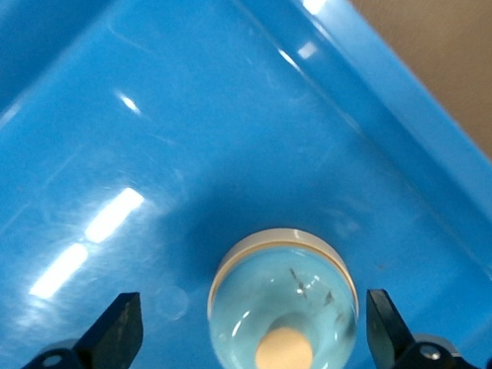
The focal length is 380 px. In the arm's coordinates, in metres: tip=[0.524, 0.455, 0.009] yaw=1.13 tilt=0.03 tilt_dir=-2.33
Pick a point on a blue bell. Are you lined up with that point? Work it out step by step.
Blue bell: pixel (282, 311)
Spot straight below the gripper: (253, 298)
Offset right in the picture ≈ 0.013 m
Offset up in the picture ≈ 0.008 m (measured parallel to the ground, though from here the point appears below the landing spot)
Picture right, in the arm's axes = (cos(yaw), sin(yaw)) = (cos(1.13), sin(1.13)) = (0.427, 0.904)
Picture up, in the arm's axes = (-sin(yaw), cos(yaw)) = (-0.904, 0.427)
Move = offset right * picture right + offset up * picture up = 0.013 * (0.427, 0.904) + 0.008 * (-0.904, 0.427) = (-0.002, 0.015) m
Goal = tip + move = (0.524, 0.455) + (-0.002, 0.015) = (0.522, 0.470) m
Distance to move = sqrt((-0.002)^2 + 0.015^2) = 0.015 m
Lined up (within 0.02 m)? 0.015 < 0.02, so yes
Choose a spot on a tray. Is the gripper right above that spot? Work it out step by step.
Tray: pixel (159, 118)
Spot straight below the gripper: (253, 298)
Offset right in the picture ≈ -0.039 m
Offset up in the picture ≈ 0.078 m
Picture right, in the arm's axes = (cos(yaw), sin(yaw)) = (cos(1.13), sin(1.13)) = (0.427, 0.904)
Picture up, in the arm's axes = (-sin(yaw), cos(yaw)) = (-0.904, 0.427)
Move = offset right * picture right + offset up * picture up = -0.039 * (0.427, 0.904) + 0.078 * (-0.904, 0.427) = (-0.087, -0.002) m
Goal = tip + move = (0.524, 0.455) + (-0.087, -0.002) = (0.437, 0.453) m
Distance to move = sqrt((-0.087)^2 + (-0.002)^2) = 0.087 m
Lined up (within 0.02 m)? 0.087 >= 0.02, so no
